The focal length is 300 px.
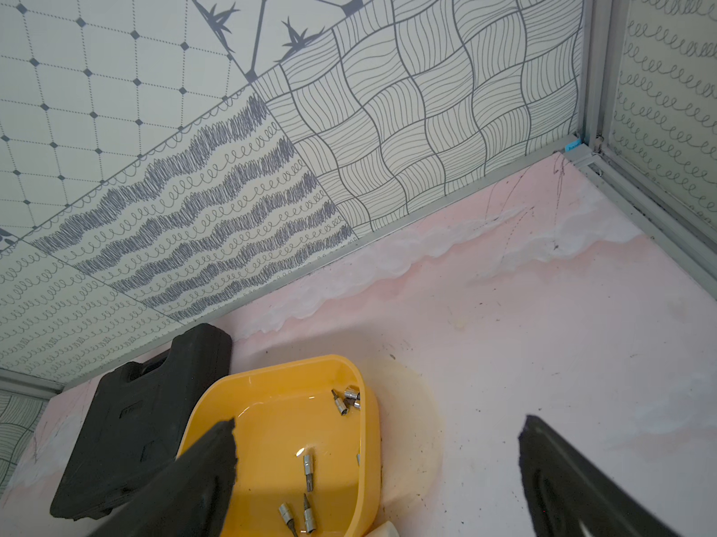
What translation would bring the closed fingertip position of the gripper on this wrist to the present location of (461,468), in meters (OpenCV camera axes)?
(0.092, 0.127, 0.186)

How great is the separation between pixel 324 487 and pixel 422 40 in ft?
1.562

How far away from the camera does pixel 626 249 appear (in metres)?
0.309

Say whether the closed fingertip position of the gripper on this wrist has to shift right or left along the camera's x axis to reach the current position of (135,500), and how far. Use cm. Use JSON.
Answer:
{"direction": "left", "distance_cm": 5.4}

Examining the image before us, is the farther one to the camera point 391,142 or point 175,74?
point 391,142

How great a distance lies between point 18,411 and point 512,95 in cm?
110.1

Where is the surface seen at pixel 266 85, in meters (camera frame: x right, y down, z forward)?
(-0.106, -0.199, 0.352)

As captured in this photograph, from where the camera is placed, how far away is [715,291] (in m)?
0.259

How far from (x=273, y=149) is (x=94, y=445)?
0.462 m

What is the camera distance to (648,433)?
9.20 inches

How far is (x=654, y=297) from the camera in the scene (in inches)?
10.90

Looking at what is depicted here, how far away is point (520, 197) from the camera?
1.337ft

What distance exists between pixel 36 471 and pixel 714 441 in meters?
0.955

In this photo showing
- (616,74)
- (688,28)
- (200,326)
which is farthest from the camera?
(200,326)

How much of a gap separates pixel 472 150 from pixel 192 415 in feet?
1.669

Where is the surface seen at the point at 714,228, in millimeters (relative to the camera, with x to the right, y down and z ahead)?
(400, -42, 316)

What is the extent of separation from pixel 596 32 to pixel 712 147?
174 mm

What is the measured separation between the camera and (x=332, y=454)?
0.344 meters

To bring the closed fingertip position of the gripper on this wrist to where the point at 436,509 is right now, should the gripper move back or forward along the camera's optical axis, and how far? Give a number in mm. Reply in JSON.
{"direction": "forward", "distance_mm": 180}

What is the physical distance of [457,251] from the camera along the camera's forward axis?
409 millimetres

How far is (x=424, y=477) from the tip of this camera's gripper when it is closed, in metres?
0.250

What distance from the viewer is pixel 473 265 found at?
0.386 meters

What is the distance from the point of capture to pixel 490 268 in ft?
1.224

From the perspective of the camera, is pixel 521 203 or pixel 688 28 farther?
pixel 521 203

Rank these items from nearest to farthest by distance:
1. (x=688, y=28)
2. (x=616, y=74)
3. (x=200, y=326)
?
(x=688, y=28), (x=616, y=74), (x=200, y=326)

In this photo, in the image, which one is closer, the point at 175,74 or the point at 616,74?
the point at 175,74

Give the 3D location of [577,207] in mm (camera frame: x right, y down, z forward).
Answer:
(273, -71, 360)
